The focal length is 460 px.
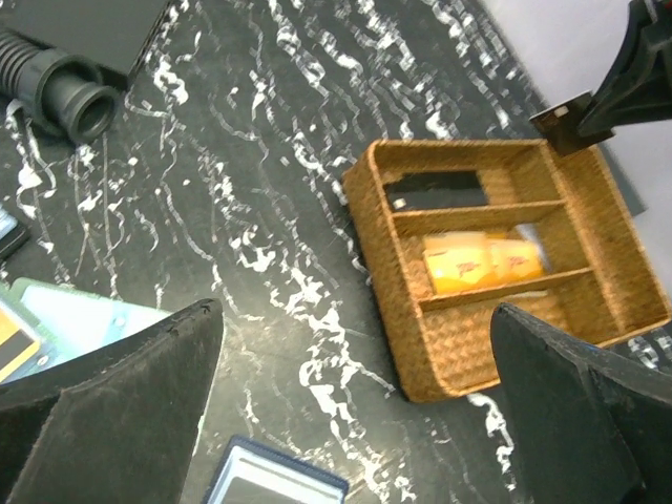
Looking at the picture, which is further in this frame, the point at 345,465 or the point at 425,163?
the point at 425,163

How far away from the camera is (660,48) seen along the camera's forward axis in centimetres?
29.6

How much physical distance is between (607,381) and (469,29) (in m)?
0.732

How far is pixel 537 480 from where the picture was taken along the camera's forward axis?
4.24 inches

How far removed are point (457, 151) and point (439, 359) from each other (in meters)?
0.235

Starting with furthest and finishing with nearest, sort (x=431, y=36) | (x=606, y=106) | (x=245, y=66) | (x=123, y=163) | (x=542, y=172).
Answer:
(x=431, y=36)
(x=542, y=172)
(x=245, y=66)
(x=123, y=163)
(x=606, y=106)

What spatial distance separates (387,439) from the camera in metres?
0.404

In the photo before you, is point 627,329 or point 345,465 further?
point 627,329

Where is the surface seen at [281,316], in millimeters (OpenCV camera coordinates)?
(-48, 58, 414)

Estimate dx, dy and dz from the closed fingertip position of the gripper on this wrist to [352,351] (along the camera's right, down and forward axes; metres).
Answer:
(0.009, 0.074, 0.275)

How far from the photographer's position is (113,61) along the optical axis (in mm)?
427

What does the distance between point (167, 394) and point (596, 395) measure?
0.093 meters

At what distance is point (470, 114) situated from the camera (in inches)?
24.19

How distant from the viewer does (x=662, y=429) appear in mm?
62

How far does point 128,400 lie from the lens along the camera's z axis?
92mm

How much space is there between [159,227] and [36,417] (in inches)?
14.16

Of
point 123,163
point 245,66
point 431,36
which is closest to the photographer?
point 123,163

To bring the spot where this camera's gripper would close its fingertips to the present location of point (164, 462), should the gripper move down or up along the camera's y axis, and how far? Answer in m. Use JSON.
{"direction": "down", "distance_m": 0.030}

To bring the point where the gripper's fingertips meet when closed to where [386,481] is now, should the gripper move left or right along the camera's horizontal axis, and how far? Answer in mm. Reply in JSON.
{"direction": "right", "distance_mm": 38}

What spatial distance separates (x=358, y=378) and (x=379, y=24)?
0.474m

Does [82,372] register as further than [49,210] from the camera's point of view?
No

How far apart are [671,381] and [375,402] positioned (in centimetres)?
35.4

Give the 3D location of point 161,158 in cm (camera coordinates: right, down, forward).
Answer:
(-16.2, -8.7, 43.2)

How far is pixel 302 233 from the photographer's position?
0.453 meters

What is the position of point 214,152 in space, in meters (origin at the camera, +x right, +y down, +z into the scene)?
(-0.118, -0.097, 0.453)

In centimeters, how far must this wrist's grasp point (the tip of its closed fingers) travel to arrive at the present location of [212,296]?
27.5

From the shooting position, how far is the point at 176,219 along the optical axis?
1.359ft
